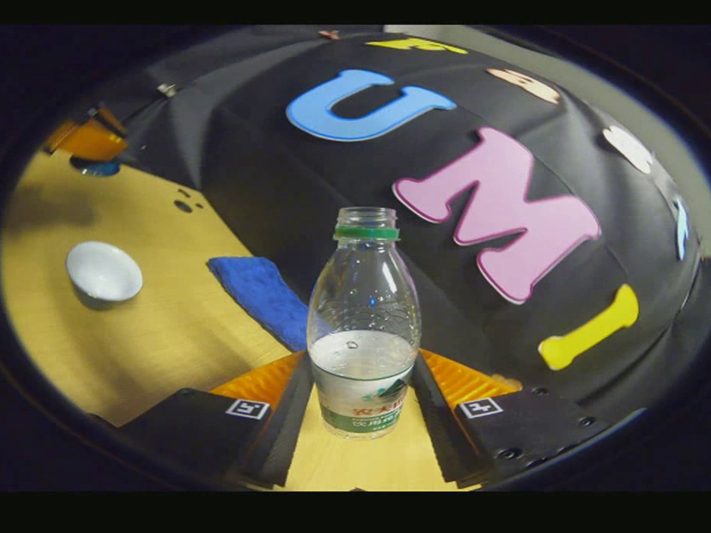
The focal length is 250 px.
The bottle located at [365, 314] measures 5.7 cm across.
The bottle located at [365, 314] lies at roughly 11.4 cm from the camera.
